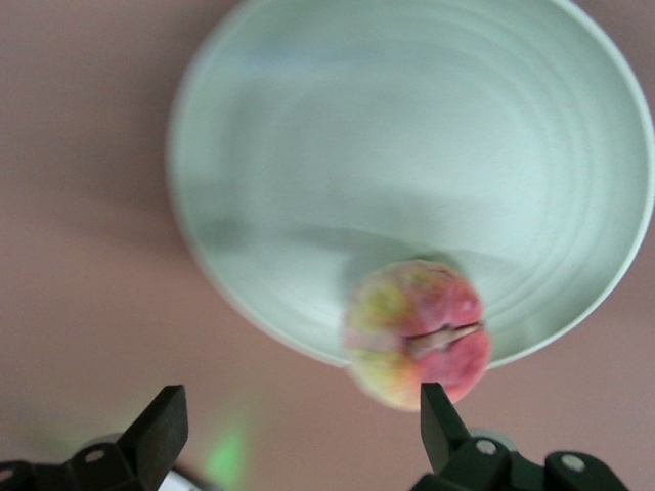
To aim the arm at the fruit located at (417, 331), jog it 5.2 cm to the right and 1.7 cm up.
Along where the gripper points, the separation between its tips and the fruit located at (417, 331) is 2.6 cm.
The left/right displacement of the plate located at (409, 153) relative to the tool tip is 5.0 cm to the right.
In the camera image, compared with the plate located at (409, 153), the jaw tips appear lower.
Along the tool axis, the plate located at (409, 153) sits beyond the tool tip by 4.2 cm.
